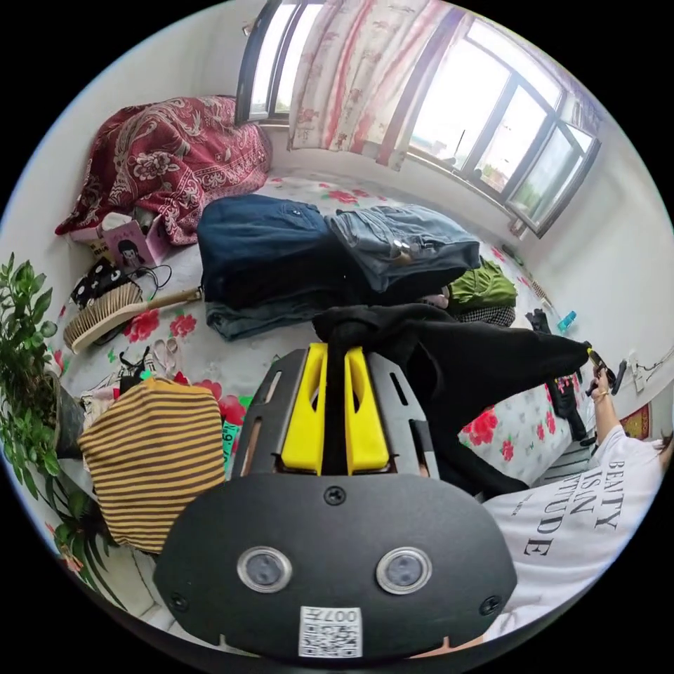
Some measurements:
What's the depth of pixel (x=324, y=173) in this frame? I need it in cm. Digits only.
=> 105.0
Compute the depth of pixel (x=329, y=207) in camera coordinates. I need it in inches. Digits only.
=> 34.9
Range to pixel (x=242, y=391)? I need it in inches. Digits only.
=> 15.8
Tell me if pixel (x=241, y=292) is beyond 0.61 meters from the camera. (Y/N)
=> N
